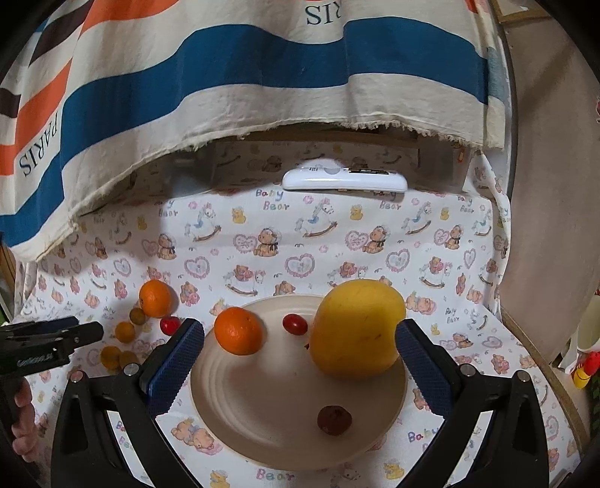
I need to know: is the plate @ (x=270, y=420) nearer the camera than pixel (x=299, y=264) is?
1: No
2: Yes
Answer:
2: Yes
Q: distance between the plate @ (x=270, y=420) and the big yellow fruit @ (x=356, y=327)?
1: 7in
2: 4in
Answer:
2: 4in
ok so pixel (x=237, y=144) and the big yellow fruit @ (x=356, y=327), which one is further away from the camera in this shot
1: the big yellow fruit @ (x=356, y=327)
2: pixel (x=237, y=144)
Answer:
2: pixel (x=237, y=144)
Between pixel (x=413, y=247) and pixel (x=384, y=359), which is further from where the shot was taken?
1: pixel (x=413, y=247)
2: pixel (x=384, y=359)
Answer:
1: pixel (x=413, y=247)
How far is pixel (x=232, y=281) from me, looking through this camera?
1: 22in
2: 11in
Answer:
2: 11in
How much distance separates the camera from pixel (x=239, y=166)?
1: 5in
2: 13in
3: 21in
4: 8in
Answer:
2: 13in
